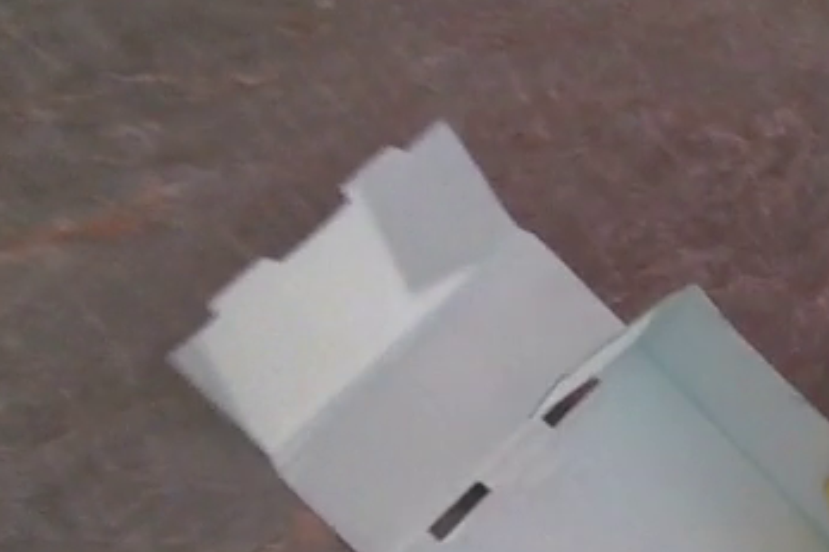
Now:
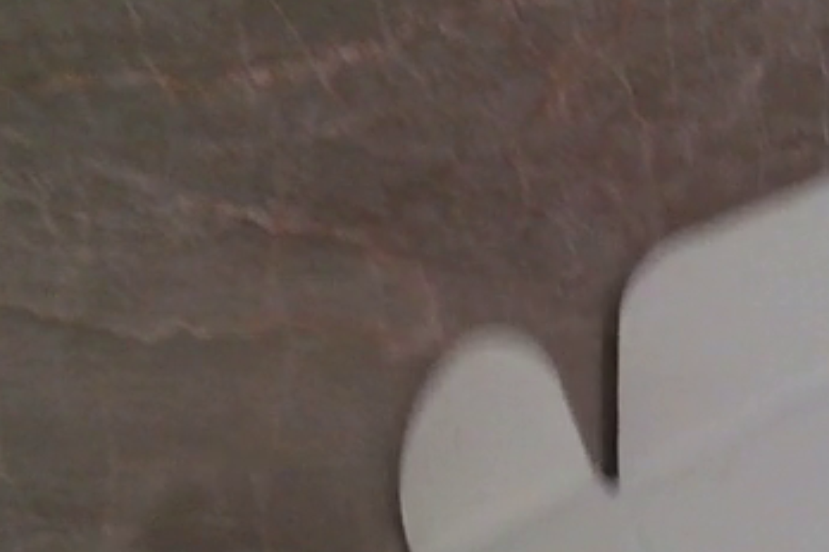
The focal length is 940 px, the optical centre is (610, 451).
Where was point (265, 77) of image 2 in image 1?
out of view
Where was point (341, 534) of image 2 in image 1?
out of view
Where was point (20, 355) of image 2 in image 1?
out of view
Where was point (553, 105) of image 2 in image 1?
out of view
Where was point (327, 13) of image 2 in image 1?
out of view
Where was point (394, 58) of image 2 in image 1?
out of view
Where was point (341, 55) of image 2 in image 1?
out of view
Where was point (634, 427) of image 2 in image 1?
out of view
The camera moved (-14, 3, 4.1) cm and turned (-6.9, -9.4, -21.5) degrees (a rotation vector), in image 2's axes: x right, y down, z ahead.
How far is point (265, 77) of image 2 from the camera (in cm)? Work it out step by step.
Same point in image 1: out of view, so can't triangulate
Depth by eye: about 16.4 cm
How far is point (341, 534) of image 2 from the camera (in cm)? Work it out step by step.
Same point in image 1: out of view, so can't triangulate
Depth by eye: about 16.3 cm
